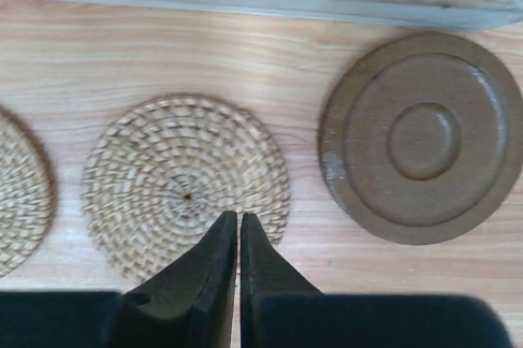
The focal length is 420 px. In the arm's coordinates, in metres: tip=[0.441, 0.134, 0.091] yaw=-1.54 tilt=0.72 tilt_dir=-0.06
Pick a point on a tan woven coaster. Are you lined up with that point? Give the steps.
Tan woven coaster: pixel (187, 158)
Where the gripper would land if lowered vertically: (234, 188)
Error right in the image ≈ -0.023 m
Error up in the image ≈ 0.016 m
Image right, in the arm's axes = (cos(yaw), sin(yaw)) = (cos(-1.54), sin(-1.54)) = (0.031, -1.000)
Image up, in the arm's axes = (-sin(yaw), cos(yaw)) = (1.000, 0.031)
Move = error right × image right + error up × image up = -0.023 × (0.031, -1.000) + 0.016 × (1.000, 0.031) = (0.015, 0.023) m
New position = tip + move = (0.441, 0.134) + (0.015, 0.023) = (0.456, 0.157) m
Length of the move = √(0.015² + 0.023²) = 0.027 m
Lined up (within 0.02 m)? 0.027 ≥ 0.02, so no
